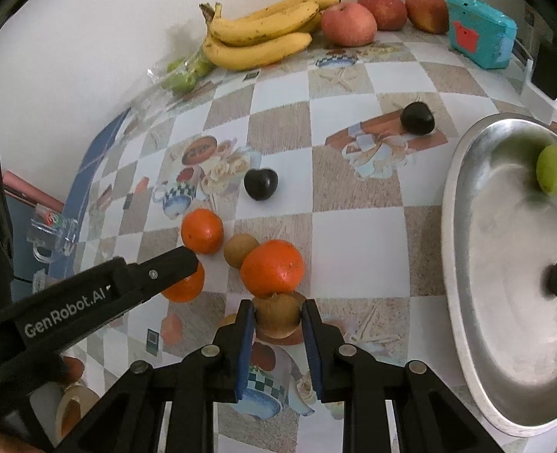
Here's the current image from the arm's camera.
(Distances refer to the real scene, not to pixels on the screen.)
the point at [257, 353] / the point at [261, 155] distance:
167mm
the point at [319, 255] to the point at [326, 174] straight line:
65mm
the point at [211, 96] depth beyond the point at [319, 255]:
131mm
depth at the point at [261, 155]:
210mm
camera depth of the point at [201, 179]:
232mm
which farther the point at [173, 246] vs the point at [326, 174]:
the point at [173, 246]
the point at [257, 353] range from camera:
147mm
